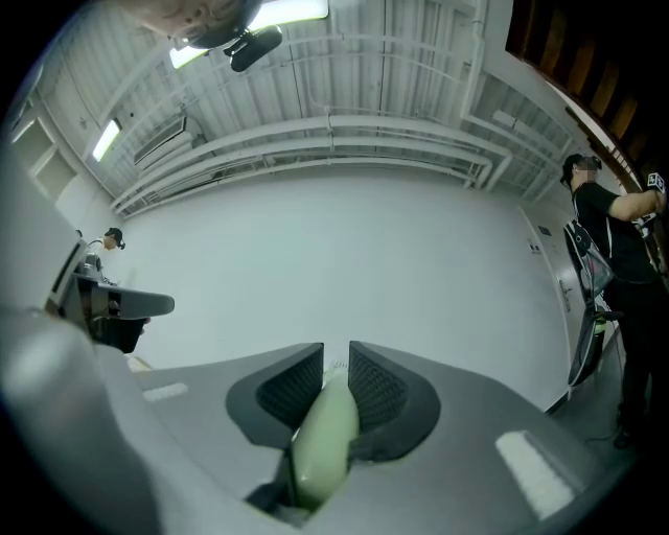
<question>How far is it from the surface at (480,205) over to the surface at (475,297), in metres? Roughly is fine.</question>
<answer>0.99m</answer>
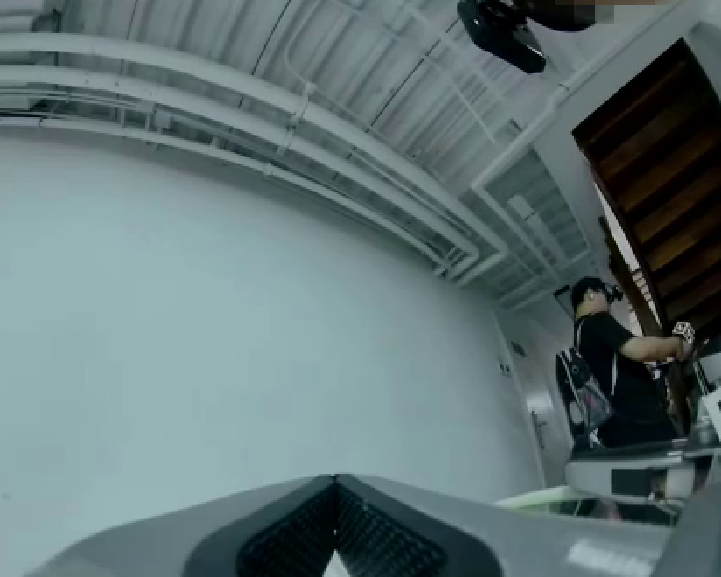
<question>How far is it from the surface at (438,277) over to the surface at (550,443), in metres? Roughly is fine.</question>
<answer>1.75m</answer>
